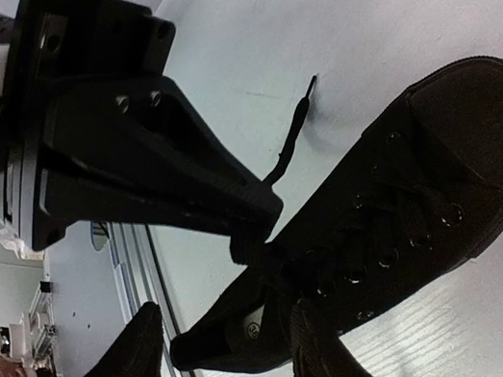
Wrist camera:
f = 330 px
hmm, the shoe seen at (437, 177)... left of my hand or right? right
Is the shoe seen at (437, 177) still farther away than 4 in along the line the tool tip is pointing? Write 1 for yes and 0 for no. 0
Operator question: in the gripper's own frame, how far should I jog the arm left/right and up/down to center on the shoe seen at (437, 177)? right by 3.4 in, up by 0.9 in
